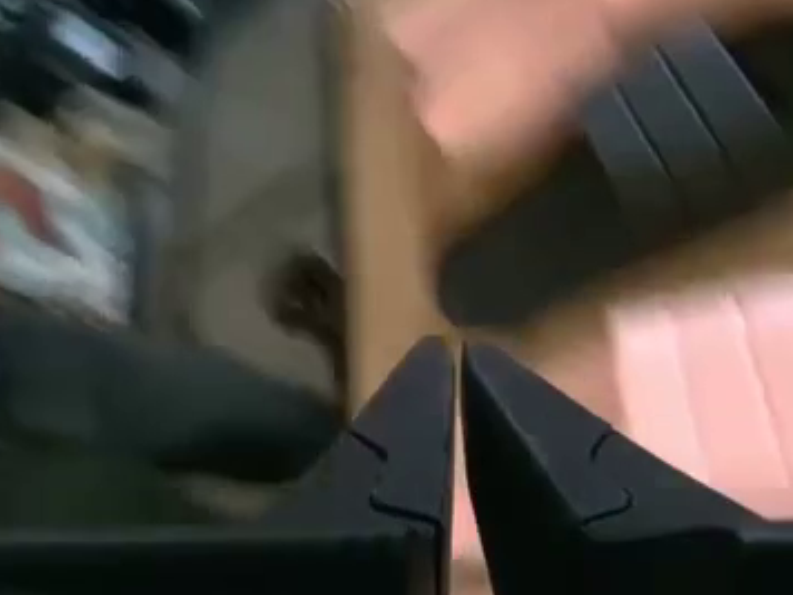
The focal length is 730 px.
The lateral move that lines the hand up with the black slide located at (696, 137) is 5in to the right.
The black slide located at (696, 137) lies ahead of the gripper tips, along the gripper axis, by 10in.
